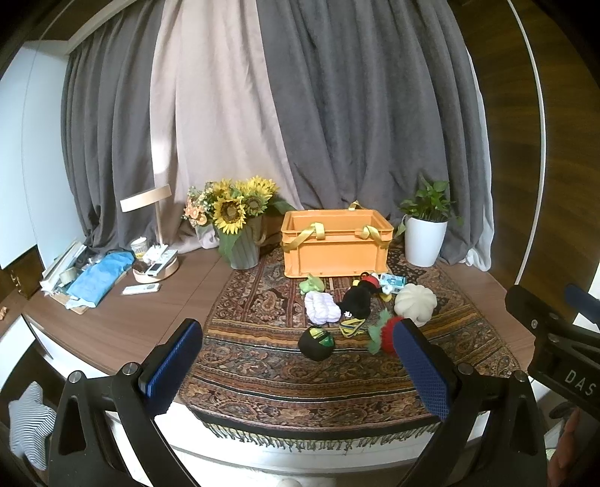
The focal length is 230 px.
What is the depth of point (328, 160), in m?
0.673
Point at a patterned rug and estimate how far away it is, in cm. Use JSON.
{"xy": [251, 386], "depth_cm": 33.6}
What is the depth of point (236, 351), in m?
0.409
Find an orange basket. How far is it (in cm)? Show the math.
Location: (321, 242)
Opposite edges: (281, 244), (389, 241)
Apparent size = √((389 − 281)² + (244 − 241)²) = 108 px
Actual size ≈ 28.3 cm
Distance = focal length × actual size / apparent size = 230 × 28.3 / 108 = 60.3 cm
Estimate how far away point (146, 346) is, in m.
0.403
